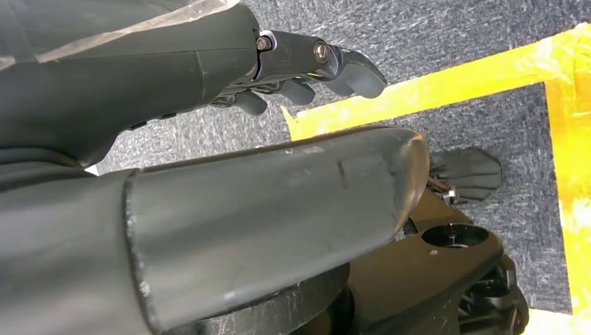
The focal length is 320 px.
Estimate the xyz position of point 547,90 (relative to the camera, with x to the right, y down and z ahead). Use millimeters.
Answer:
(420, -128, 518)

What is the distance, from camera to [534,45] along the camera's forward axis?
0.517 m

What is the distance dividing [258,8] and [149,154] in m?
0.713

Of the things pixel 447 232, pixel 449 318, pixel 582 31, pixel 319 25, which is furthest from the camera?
pixel 319 25

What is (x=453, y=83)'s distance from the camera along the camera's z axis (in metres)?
0.595

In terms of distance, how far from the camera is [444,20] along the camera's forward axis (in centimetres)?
58.4

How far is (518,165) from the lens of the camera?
0.559m

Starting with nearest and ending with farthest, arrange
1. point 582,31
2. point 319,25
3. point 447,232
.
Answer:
1. point 447,232
2. point 582,31
3. point 319,25

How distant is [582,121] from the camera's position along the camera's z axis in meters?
0.500

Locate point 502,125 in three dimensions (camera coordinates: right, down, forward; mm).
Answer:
(373, -76, 562)

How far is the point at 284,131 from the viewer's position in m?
0.842

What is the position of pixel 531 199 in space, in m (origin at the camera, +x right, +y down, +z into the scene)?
(0.426, 0.058, 0.558)

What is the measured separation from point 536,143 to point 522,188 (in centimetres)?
8.2

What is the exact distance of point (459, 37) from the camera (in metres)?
0.576

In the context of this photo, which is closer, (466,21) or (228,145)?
(466,21)

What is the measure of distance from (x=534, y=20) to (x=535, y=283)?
1.540 ft

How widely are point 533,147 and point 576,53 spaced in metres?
0.157

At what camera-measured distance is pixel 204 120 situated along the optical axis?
1.006 metres

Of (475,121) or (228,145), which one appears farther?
(228,145)

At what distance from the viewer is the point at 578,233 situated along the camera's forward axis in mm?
532

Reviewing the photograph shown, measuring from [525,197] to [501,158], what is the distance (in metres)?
0.081

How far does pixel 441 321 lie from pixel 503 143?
0.501 metres
